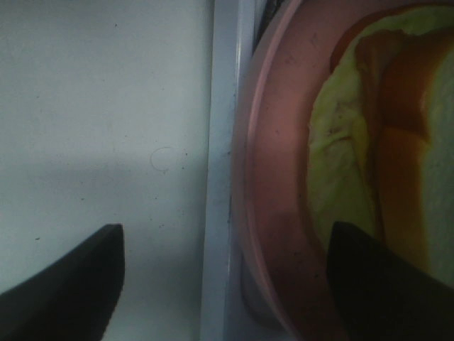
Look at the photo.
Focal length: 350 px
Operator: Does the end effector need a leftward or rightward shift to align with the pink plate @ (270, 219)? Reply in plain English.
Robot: The answer is right.
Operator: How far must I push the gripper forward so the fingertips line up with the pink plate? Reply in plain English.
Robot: That'd be 3.7 centimeters.
